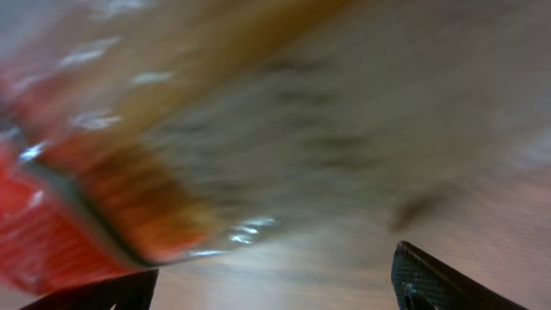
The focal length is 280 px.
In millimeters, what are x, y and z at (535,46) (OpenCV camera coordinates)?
(58, -23, 61)

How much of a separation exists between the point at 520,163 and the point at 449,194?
0.020m

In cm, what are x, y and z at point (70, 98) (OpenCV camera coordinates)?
(-5.8, -1.6, 8.0)

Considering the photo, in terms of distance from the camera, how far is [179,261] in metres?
0.127

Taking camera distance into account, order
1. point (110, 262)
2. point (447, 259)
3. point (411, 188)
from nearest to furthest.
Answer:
point (411, 188), point (447, 259), point (110, 262)

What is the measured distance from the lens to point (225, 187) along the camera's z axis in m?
0.095

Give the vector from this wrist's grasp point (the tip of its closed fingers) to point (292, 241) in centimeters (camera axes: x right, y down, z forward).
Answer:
(0.8, 0.0, 1.5)

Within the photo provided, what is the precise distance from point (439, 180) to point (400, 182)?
0.037 ft

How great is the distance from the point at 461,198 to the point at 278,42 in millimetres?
76

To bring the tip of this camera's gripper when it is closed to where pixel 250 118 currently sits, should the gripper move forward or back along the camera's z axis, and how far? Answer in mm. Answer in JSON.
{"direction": "back", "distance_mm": 17}

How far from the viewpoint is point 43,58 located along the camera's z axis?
2.87 inches

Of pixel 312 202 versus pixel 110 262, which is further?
pixel 110 262

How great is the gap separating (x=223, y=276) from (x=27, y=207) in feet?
0.283

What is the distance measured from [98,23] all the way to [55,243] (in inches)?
4.31

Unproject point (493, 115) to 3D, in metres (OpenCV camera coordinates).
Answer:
(0.057, -0.010, 0.071)

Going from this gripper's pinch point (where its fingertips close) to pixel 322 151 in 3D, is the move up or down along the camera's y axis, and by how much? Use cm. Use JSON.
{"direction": "up", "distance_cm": 3.5}

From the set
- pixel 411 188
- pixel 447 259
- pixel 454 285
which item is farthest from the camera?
pixel 447 259

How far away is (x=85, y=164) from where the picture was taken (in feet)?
0.312

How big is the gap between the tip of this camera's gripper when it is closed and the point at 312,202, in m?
0.023

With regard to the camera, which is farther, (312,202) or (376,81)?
(312,202)

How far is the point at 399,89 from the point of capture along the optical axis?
69 mm

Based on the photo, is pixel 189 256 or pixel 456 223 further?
pixel 189 256

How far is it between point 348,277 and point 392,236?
1.30 inches

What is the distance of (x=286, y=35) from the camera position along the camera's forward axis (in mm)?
64

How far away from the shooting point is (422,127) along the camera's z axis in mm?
75

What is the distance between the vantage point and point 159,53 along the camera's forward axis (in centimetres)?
6.9

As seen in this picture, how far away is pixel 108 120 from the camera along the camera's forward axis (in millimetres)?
83
